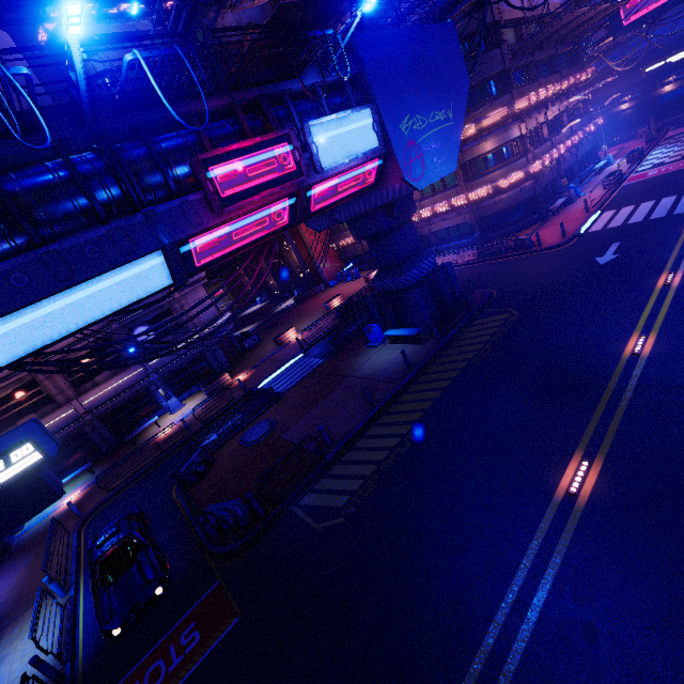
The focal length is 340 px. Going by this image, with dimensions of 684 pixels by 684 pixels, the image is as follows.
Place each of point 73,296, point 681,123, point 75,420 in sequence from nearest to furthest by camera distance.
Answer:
1. point 73,296
2. point 75,420
3. point 681,123

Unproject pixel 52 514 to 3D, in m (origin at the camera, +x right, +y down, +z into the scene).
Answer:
(-17.32, 10.34, 20.48)

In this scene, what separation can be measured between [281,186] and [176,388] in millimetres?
23266

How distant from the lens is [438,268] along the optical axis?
20547mm

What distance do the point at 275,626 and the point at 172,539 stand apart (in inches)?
282

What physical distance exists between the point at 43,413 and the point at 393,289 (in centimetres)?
2530

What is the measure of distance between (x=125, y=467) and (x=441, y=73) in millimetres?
28326

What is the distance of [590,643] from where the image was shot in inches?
239

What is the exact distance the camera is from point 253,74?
9.99 meters

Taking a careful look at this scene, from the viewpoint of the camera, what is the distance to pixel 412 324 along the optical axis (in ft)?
66.1

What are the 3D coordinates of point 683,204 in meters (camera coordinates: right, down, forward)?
(20.11, -8.09, 20.14)

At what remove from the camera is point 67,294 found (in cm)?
838

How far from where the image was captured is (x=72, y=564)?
1498 cm

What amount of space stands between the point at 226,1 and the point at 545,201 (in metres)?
28.4

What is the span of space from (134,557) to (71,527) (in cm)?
991

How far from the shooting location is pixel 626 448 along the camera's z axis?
349 inches

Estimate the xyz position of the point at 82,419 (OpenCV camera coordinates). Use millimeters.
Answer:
(-18495, 5530, 24406)

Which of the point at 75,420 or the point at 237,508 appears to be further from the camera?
the point at 75,420

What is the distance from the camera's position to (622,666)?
5.69 m

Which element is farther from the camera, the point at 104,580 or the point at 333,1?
the point at 333,1

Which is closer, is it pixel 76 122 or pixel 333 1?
pixel 76 122

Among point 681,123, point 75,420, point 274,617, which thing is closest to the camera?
point 274,617

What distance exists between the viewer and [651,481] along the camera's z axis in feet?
26.1
